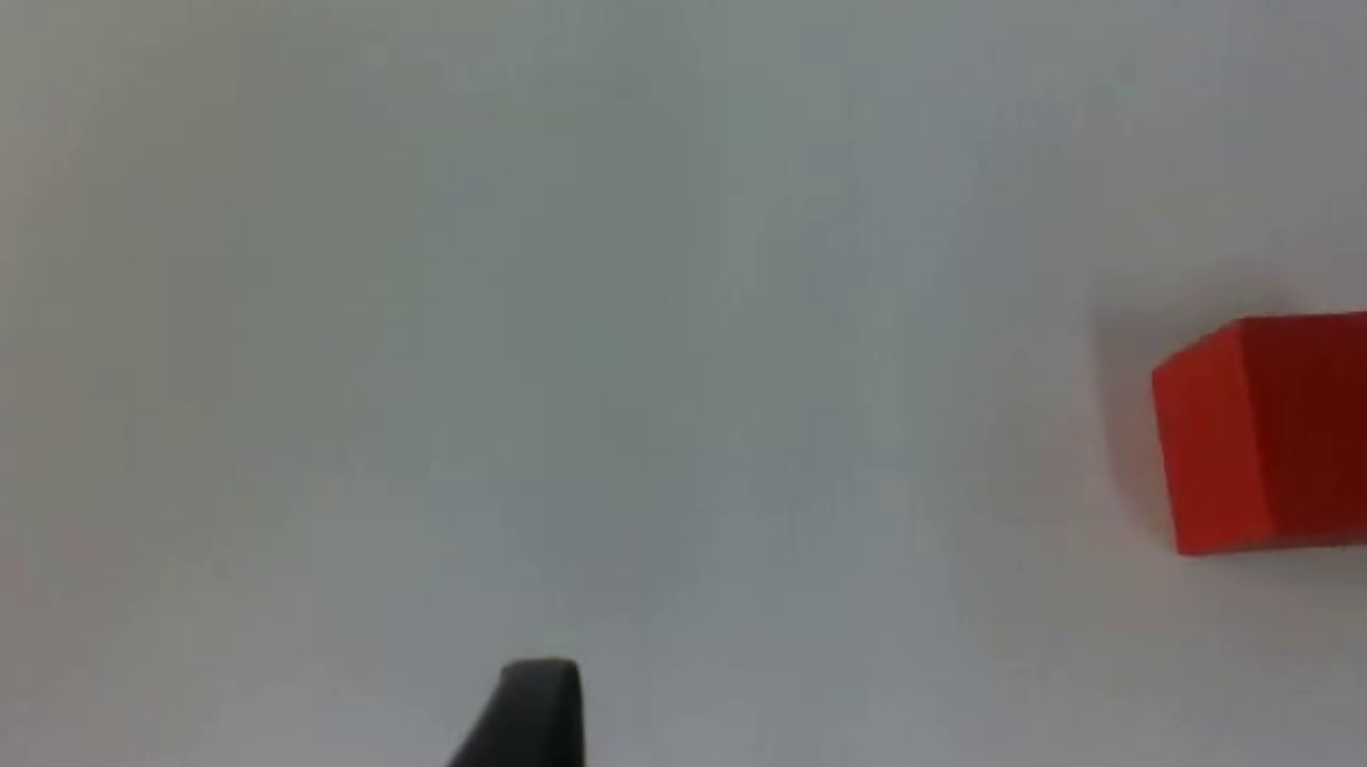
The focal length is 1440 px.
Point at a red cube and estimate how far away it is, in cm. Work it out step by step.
Position in the image: (1264, 435)
Opposite edges: (1257, 316), (1269, 547)
Span in pixels = sqrt((1269 - 1257)^2 + (547 - 316)^2) = 231 px
Real span ≈ 5.1 cm
Distance from the camera = focal length * real span / span in pixels = 1440 * 5.1 / 231 = 31.8 cm
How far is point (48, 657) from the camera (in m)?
0.34
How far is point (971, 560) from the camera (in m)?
0.36
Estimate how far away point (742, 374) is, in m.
0.37
